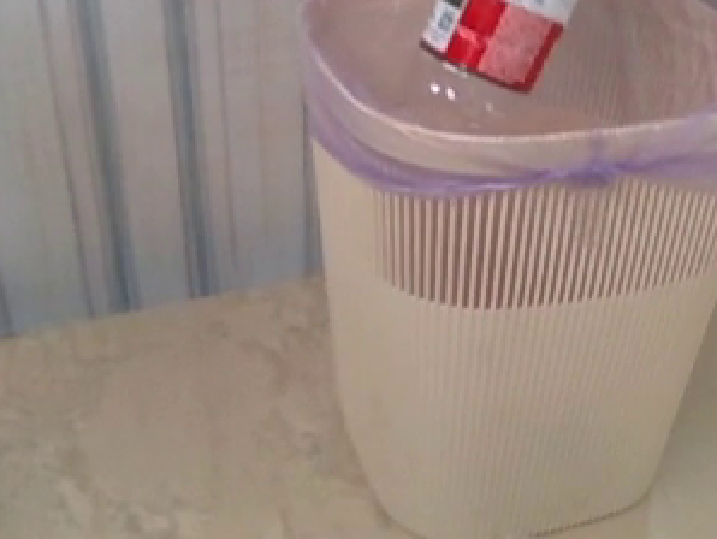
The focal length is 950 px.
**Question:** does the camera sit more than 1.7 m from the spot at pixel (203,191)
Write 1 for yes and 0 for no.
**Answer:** 0

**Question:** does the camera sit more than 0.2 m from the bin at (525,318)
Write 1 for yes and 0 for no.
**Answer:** 1

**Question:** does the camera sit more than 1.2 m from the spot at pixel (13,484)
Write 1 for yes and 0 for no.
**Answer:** 0

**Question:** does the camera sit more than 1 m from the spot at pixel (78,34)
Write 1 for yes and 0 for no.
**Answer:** 0

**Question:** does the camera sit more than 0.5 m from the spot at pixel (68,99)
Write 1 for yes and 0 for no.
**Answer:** 1

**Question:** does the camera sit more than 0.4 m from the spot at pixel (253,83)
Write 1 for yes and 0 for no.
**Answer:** 1

